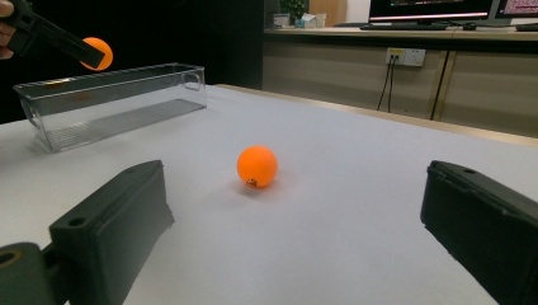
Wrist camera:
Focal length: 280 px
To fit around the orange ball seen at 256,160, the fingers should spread 3.7 cm.
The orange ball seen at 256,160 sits 25.2 cm from the camera.
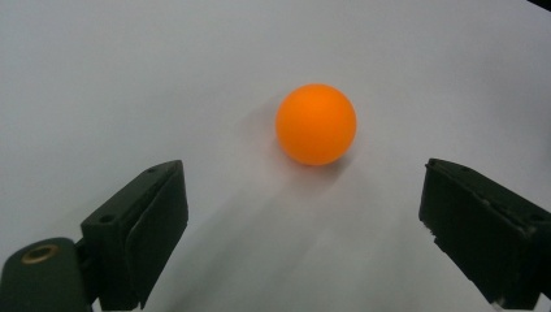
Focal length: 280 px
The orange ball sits 12.4 cm from the camera.
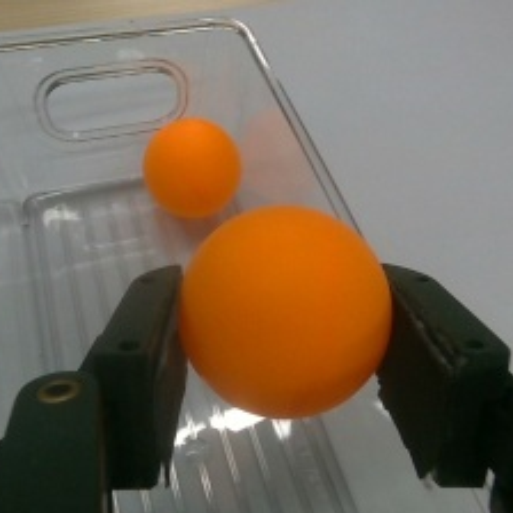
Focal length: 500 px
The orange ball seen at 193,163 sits 19.0 cm from the camera.
